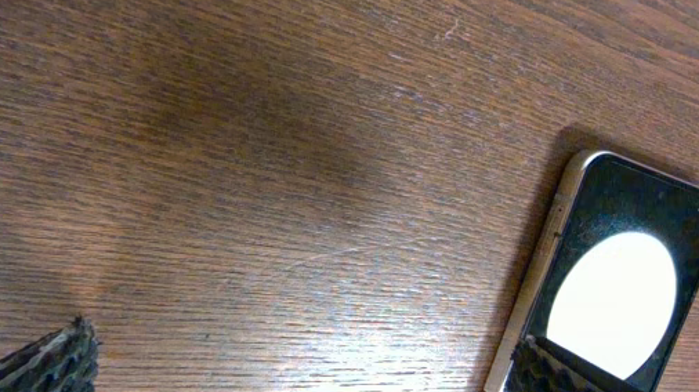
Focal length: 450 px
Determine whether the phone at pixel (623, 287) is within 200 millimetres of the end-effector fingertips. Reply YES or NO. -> YES
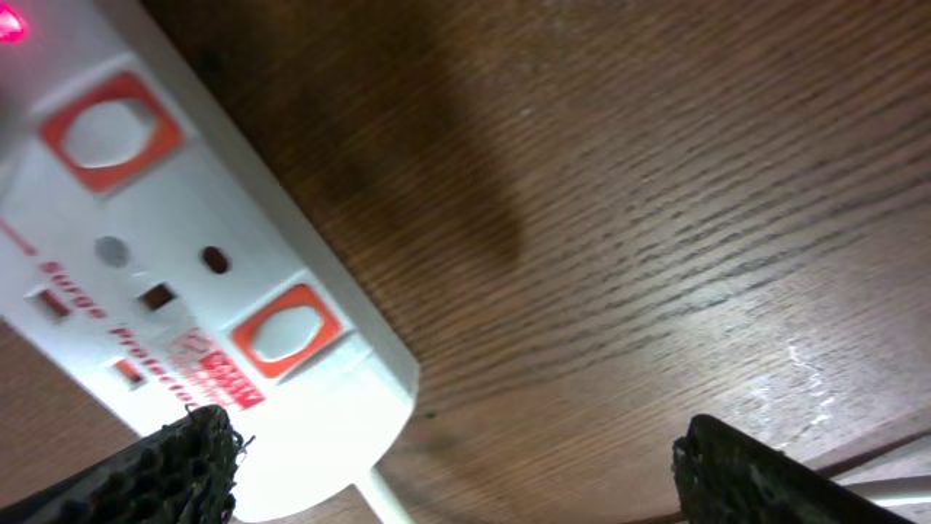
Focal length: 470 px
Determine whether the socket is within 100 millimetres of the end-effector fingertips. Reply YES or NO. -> YES
